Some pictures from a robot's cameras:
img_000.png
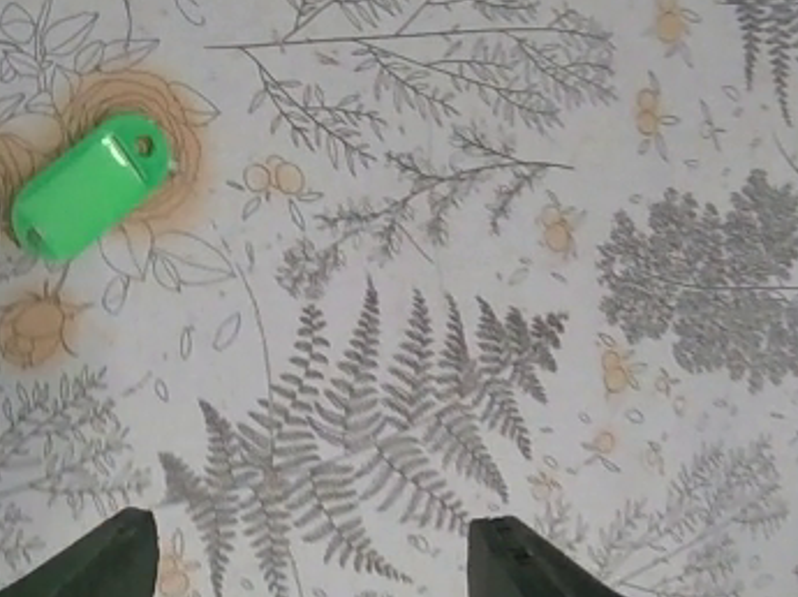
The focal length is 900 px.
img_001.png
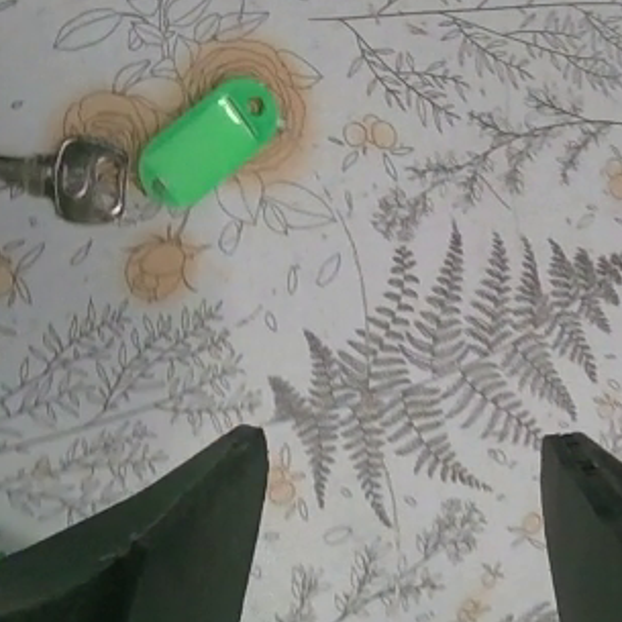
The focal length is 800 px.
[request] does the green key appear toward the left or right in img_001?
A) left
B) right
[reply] A
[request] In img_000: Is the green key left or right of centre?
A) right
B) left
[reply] B
